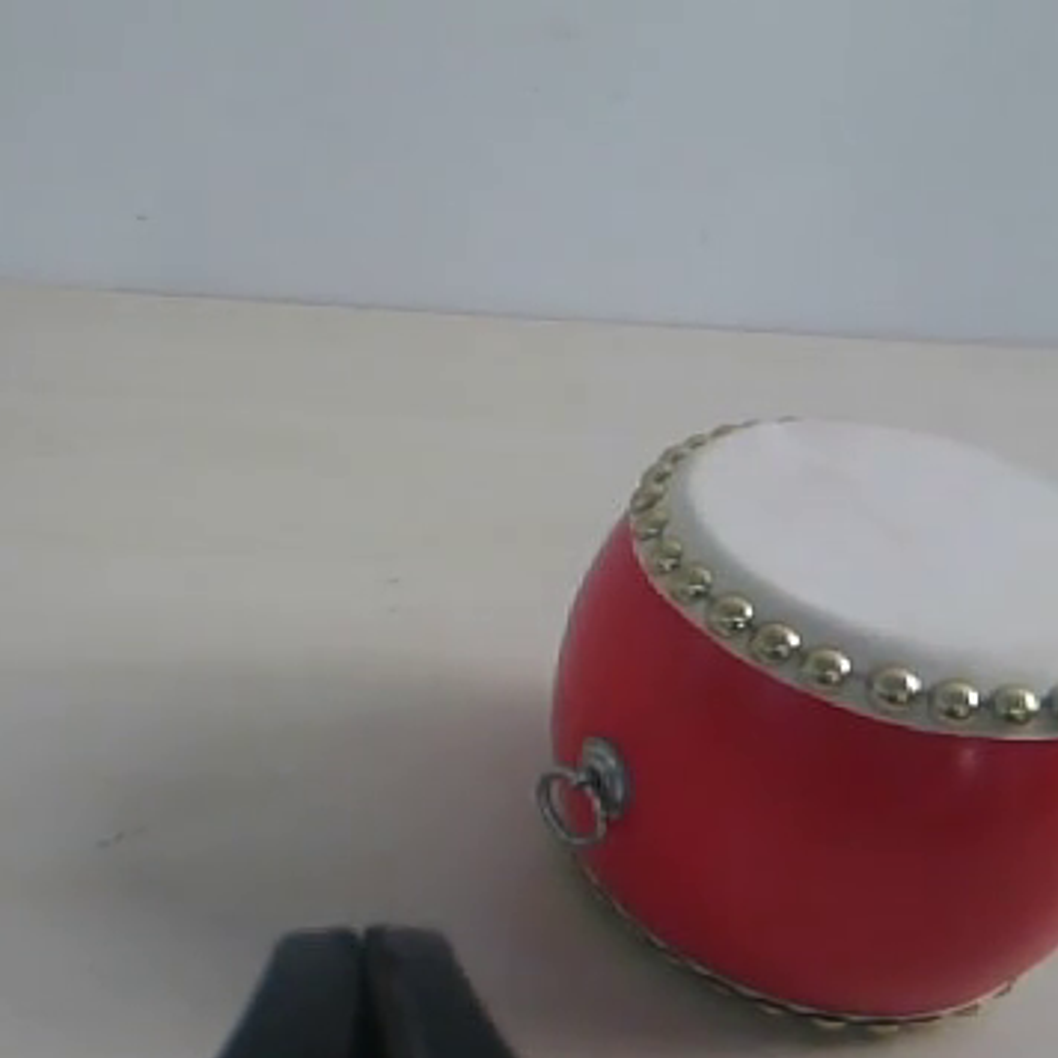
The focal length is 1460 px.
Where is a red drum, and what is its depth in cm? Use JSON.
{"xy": [869, 682], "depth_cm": 28.7}
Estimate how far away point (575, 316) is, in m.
0.69
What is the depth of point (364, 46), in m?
0.61
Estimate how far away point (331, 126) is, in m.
0.62
